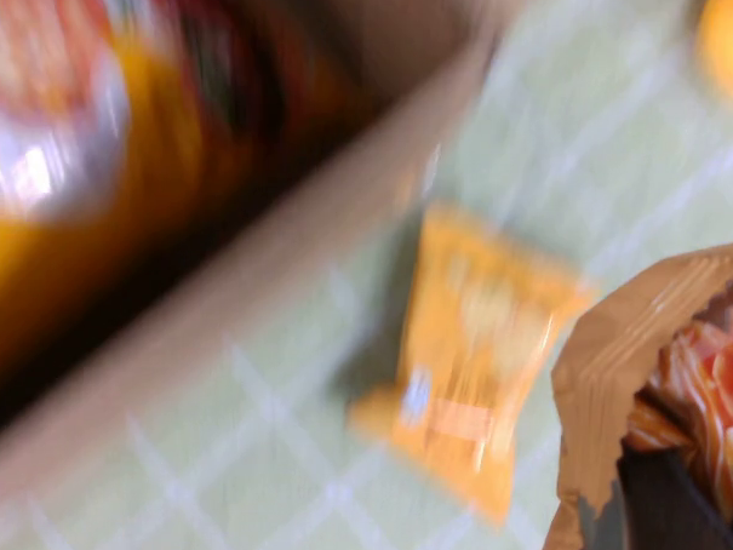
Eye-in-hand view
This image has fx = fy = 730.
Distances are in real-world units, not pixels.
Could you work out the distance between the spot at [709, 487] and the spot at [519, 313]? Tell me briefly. Looks like 19.6 centimeters.
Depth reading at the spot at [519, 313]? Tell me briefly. 28.3 centimeters from the camera.
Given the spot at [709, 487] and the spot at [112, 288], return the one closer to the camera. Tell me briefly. Pretty sure it's the spot at [709, 487].
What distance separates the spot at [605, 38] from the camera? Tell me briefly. Around 29.7 centimeters.
